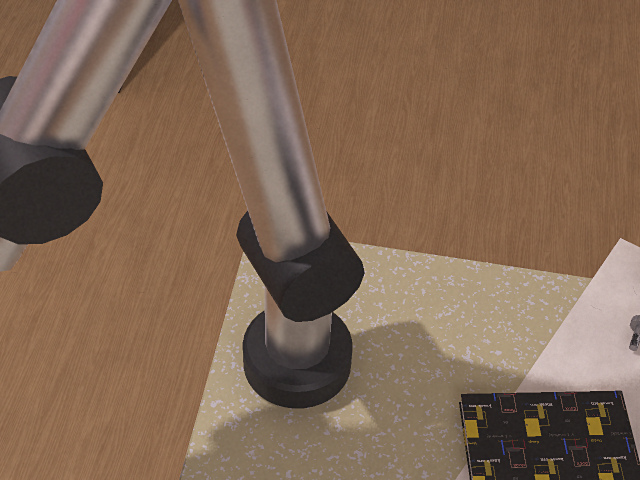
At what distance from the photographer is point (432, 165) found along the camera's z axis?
2.108m

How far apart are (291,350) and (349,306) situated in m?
0.126

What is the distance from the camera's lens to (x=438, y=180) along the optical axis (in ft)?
6.836

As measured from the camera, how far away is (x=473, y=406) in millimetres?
993

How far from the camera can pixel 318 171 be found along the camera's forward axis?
2.090m

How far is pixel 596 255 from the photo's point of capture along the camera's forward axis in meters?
1.978

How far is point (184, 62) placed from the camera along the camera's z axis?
2273mm

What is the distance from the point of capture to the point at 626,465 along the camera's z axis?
3.149 ft

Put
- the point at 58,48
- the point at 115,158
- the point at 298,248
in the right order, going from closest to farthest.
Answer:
the point at 58,48 < the point at 298,248 < the point at 115,158

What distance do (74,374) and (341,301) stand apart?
38.45 inches

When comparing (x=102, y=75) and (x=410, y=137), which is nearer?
(x=102, y=75)

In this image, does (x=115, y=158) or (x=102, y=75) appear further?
(x=115, y=158)

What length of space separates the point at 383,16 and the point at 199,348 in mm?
909

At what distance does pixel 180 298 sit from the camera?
1893mm

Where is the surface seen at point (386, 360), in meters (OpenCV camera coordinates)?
(0.061, 0.110, 1.040)

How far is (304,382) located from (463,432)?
146mm

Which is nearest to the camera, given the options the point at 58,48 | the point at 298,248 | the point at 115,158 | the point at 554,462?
the point at 58,48

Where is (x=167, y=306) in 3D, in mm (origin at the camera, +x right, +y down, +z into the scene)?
(-252, 110, 1882)

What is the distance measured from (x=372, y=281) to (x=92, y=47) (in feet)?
1.666

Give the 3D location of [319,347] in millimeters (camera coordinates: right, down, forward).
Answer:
(0, 92, 976)

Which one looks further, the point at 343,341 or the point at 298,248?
the point at 343,341

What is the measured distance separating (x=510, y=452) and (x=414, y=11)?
1.578 meters

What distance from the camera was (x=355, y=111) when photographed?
2195 mm
